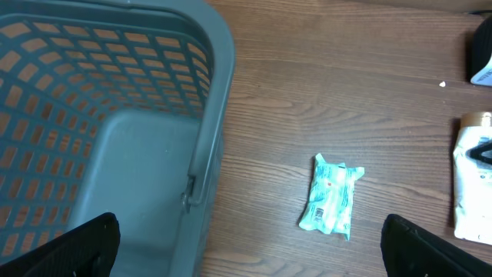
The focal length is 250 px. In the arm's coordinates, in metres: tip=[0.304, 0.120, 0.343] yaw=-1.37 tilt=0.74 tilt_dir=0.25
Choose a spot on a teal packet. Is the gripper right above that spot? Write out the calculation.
Teal packet: pixel (331, 204)
Spot straight below the gripper: (254, 214)
Gap right in the picture ≈ 0.125 m
Gap up in the picture ≈ 0.018 m
Picture right, in the arm's axes = (cos(yaw), sin(yaw)) = (cos(-1.37), sin(-1.37)) = (0.199, -0.980)
Picture up, in the arm's axes = (-sin(yaw), cos(yaw)) = (0.980, 0.199)
Move = gap right × picture right + gap up × picture up = 0.125 × (0.199, -0.980) + 0.018 × (0.980, 0.199) = (0.043, -0.119) m
New position = tip + move = (0.304, 0.120) + (0.043, -0.119) = (0.347, 0.001) m
Length of the move = √(0.043² + (-0.119)²) = 0.127 m
Lined up (within 0.02 m)? 0.127 ≥ 0.02, so no
